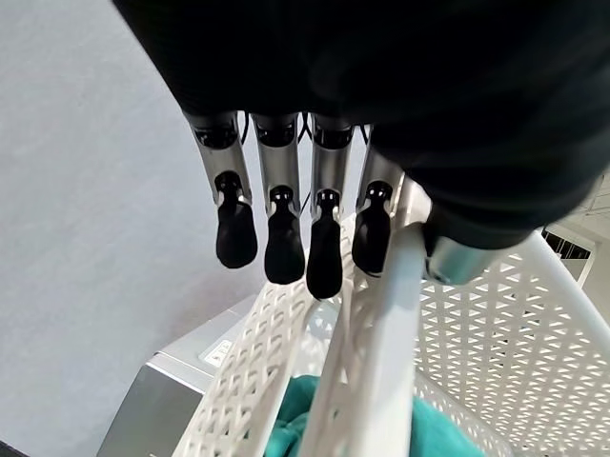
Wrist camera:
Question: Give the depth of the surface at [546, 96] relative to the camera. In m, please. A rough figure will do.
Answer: approximately 0.04 m

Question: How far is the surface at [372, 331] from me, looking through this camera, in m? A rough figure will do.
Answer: approximately 0.09 m

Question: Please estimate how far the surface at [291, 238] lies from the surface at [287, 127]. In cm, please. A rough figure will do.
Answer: approximately 4 cm

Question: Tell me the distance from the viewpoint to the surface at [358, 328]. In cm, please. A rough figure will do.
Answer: approximately 10 cm

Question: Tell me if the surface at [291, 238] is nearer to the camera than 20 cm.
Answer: yes

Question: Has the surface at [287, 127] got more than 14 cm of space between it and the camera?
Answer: no

